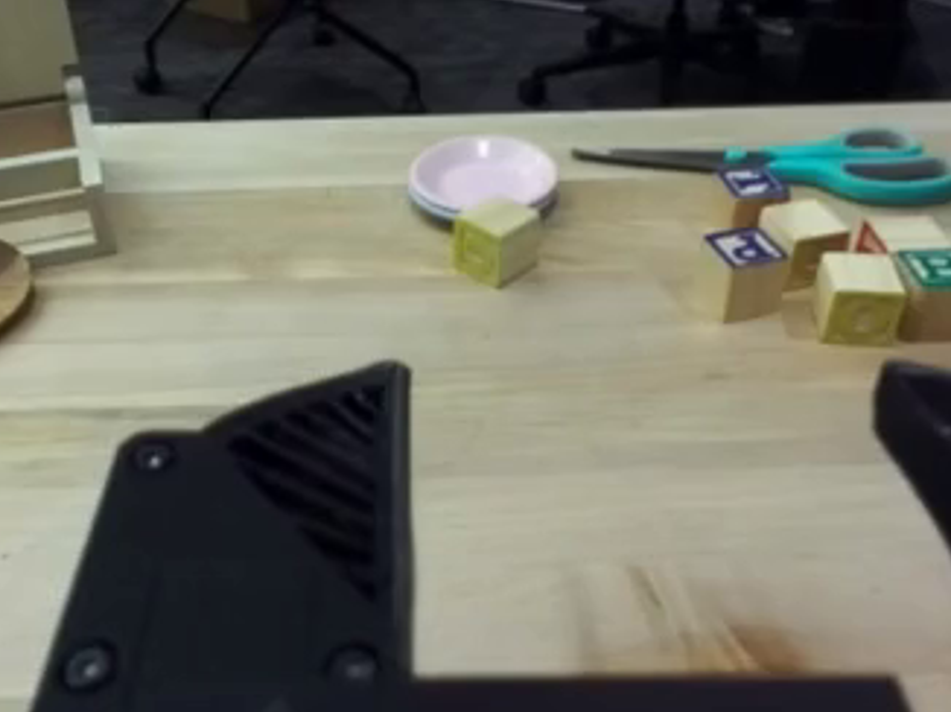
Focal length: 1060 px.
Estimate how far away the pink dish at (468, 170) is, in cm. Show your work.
True size ≈ 7.9 cm
Opposite edges: (409, 175), (555, 175)
Apparent size = 555 − 409 = 146 px
Distance from the camera = focal length × true size ÷ apparent size = 1060 × 7.9 ÷ 146 = 57.4 cm
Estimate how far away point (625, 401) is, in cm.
44.6
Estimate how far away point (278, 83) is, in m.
2.657
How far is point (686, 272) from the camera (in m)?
0.524
